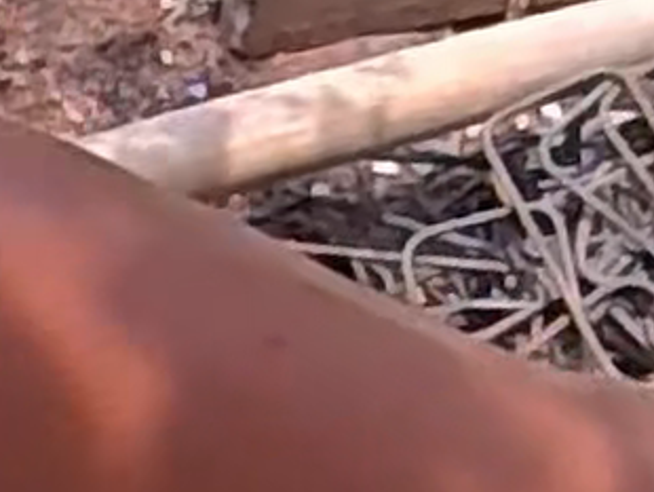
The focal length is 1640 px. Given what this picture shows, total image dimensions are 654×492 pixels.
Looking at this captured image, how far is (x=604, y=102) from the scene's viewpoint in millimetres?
1279

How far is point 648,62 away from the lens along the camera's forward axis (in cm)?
124.9

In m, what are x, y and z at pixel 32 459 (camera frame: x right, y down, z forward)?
(-0.042, 0.030, 0.231)

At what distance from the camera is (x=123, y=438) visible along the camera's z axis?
0.23 metres

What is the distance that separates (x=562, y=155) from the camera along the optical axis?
1291 mm

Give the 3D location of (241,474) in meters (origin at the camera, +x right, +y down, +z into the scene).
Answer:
(-0.013, 0.034, 0.244)

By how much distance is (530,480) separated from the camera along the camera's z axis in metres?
0.28

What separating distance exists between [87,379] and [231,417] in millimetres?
23

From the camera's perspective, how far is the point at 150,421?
236 mm

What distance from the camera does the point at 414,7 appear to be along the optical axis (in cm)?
139.9

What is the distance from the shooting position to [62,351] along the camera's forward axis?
0.23m

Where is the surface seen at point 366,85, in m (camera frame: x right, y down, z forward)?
(0.028, -0.115, 1.190)

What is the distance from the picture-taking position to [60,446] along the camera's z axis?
0.761 ft
